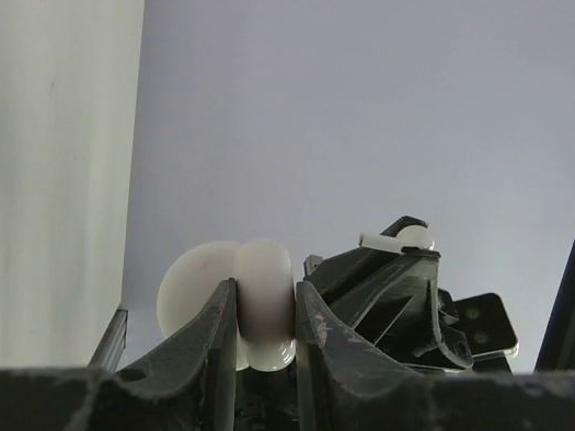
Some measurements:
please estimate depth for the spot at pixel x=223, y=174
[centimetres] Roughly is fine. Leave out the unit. 75
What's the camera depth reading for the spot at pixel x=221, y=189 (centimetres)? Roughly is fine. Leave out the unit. 75
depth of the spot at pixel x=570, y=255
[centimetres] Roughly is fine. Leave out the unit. 92
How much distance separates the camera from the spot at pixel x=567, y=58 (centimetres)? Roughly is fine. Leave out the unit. 82
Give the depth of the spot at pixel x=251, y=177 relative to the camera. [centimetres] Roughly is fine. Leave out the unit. 76
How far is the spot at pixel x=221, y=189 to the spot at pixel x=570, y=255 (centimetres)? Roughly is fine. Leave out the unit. 75
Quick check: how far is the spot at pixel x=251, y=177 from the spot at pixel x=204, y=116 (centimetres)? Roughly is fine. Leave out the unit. 13
